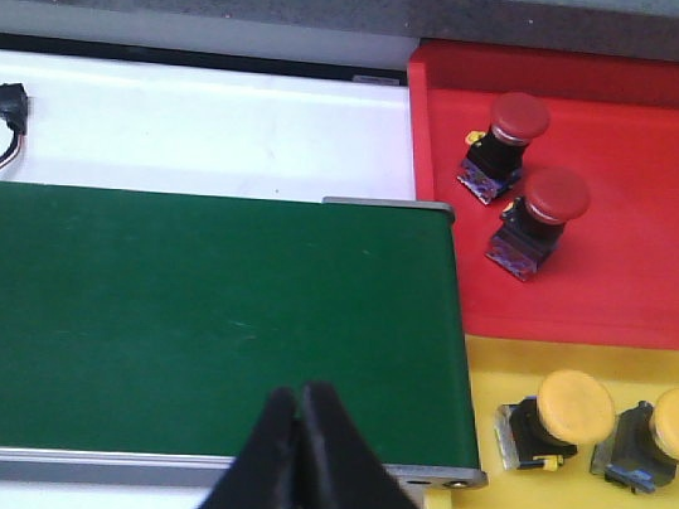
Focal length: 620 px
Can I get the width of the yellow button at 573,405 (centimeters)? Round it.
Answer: around 4 centimeters
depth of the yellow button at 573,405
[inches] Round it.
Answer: around 12 inches
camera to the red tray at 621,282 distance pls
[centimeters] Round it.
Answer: around 42 centimeters
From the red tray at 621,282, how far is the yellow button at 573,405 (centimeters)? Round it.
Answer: around 16 centimeters
